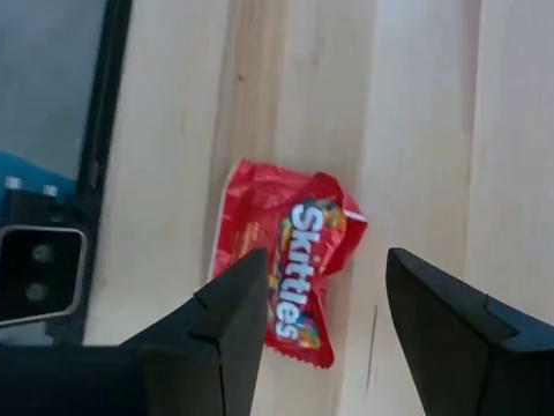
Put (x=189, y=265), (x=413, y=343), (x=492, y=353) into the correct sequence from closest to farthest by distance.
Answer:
(x=492, y=353), (x=413, y=343), (x=189, y=265)

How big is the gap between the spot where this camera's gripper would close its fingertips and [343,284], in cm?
6.1

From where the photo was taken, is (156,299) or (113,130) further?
(113,130)

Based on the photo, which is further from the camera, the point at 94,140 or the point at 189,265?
the point at 94,140

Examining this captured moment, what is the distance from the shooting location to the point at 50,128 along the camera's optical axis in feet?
0.77

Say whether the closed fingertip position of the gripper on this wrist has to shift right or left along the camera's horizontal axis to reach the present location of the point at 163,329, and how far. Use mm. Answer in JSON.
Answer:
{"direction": "left", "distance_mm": 37}

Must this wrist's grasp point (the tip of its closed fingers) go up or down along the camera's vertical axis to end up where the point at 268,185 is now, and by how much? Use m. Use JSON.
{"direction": "up", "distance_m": 0.028}

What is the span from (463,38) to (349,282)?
119mm

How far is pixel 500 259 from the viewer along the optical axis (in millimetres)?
146

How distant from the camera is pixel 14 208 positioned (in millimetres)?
179

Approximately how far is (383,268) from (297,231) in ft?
0.13

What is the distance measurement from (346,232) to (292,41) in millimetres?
101

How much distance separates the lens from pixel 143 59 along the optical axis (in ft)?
0.71

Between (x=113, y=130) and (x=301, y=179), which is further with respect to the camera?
(x=113, y=130)

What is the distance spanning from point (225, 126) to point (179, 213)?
0.165 feet

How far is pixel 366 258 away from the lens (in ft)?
0.54

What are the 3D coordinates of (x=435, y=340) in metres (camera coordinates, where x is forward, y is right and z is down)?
(0.077, 0.033, 0.028)

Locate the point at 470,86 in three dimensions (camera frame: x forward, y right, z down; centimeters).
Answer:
(15.7, 8.4, -5.3)

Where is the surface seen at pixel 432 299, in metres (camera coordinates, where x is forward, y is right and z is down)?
(0.078, 0.033, 0.019)

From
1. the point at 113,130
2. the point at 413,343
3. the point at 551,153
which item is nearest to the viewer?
the point at 413,343

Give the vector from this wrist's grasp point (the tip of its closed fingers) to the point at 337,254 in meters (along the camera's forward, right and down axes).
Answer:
(0.046, 0.007, 0.001)

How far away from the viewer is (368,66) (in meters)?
0.17

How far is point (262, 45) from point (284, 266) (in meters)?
0.11

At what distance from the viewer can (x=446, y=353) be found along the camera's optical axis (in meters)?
0.07

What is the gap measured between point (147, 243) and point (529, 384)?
183 millimetres

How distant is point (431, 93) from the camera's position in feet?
0.53

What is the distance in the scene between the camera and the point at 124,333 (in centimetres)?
20.0
